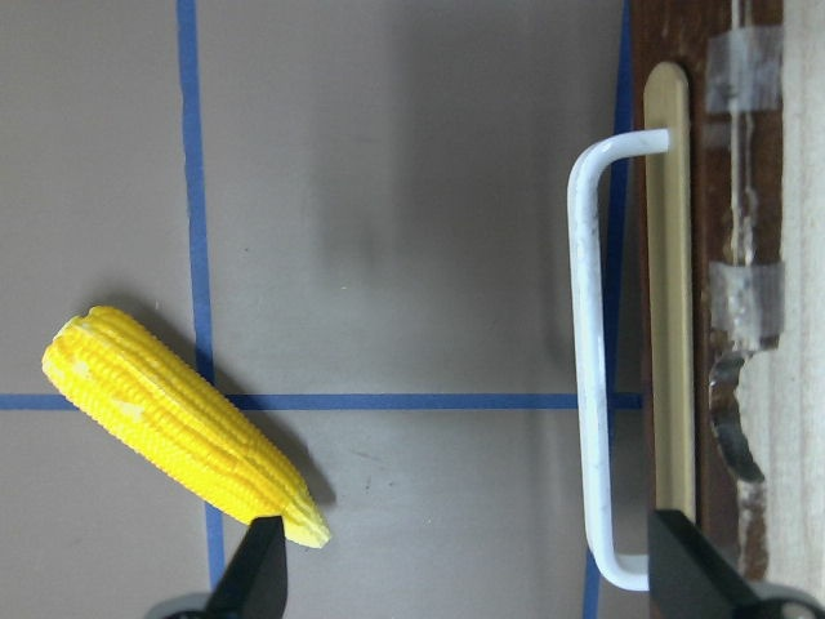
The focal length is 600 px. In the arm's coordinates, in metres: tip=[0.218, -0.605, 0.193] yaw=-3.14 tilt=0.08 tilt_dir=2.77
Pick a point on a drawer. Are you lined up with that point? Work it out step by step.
Drawer: at (789, 489)
Spot straight below the gripper: (414, 360)
Gap right in the picture ≈ 0.105 m
Gap up in the picture ≈ -0.003 m
Picture right, in the arm's axes = (cos(yaw), sin(yaw)) = (cos(-3.14), sin(-3.14)) = (-1.000, -0.002)
Picture up, in the arm's axes = (-sin(yaw), cos(yaw)) = (0.002, -1.000)
Move = gap right × picture right + gap up × picture up = 0.105 × (-1.000, -0.002) + (-0.003) × (0.002, -1.000) = (-0.105, 0.003) m
New position = tip + move = (0.218, -0.605) + (-0.105, 0.003) = (0.113, -0.602) m
Length of the move = √((-0.105)² + 0.003²) = 0.105 m
Lined up (within 0.02 m)? 0.105 ≥ 0.02, so no
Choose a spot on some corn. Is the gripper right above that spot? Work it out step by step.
Corn: at (181, 437)
Spot straight below the gripper: (414, 360)
Gap right in the picture ≈ -0.126 m
Gap up in the picture ≈ -0.028 m
Picture right, in the arm's axes = (cos(yaw), sin(yaw)) = (cos(-3.14), sin(-3.14)) = (-1.000, -0.002)
Picture up, in the arm's axes = (-sin(yaw), cos(yaw)) = (0.002, -1.000)
Move = gap right × picture right + gap up × picture up = -0.126 × (-1.000, -0.002) + (-0.028) × (0.002, -1.000) = (0.126, 0.028) m
New position = tip + move = (0.218, -0.605) + (0.126, 0.028) = (0.344, -0.577) m
Length of the move = √(0.126² + 0.028²) = 0.129 m
Lined up (within 0.02 m)? 0.129 ≥ 0.02, so no
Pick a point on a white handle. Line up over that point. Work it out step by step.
White handle: at (587, 373)
Spot straight below the gripper: (414, 360)
Gap right in the picture ≈ 0.052 m
Gap up in the picture ≈ 0.027 m (as if seen from straight overhead; perspective puts the point's pixel below the landing spot)
Picture right, in the arm's axes = (cos(yaw), sin(yaw)) = (cos(-3.14), sin(-3.14)) = (-1.000, -0.002)
Picture up, in the arm's axes = (-sin(yaw), cos(yaw)) = (0.002, -1.000)
Move = gap right × picture right + gap up × picture up = 0.052 × (-1.000, -0.002) + 0.027 × (0.002, -1.000) = (-0.052, -0.027) m
New position = tip + move = (0.218, -0.605) + (-0.052, -0.027) = (0.166, -0.632) m
Length of the move = √((-0.052)² + (-0.027)²) = 0.059 m
Already lined up (within 0.02 m)? 0.059 ≥ 0.02, so no
